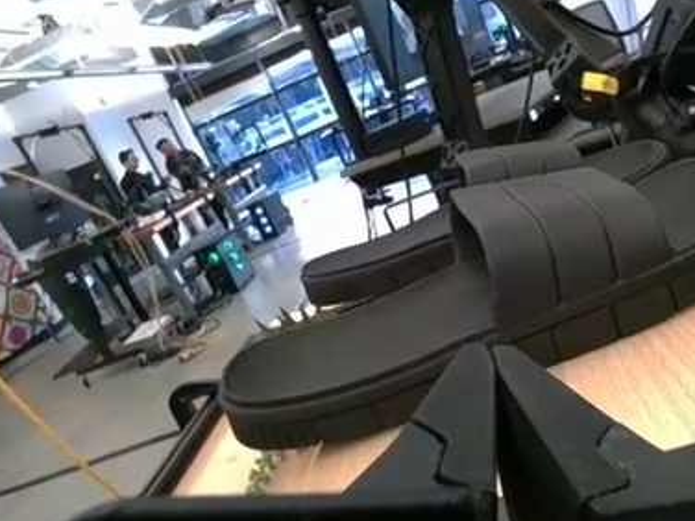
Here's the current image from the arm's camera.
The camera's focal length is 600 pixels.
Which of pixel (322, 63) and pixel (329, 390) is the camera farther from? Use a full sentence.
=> Measured from the camera, the farther of pixel (322, 63) and pixel (329, 390) is pixel (322, 63).
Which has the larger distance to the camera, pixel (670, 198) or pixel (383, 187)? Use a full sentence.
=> When pixel (670, 198) and pixel (383, 187) are compared by camera distance, the farther is pixel (383, 187).
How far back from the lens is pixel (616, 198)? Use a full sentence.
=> From the viewpoint of this photo, pixel (616, 198) is 25.8 cm away.
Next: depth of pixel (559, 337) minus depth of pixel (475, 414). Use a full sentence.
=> The depth of pixel (559, 337) exceeds that of pixel (475, 414) by 17.7 cm.
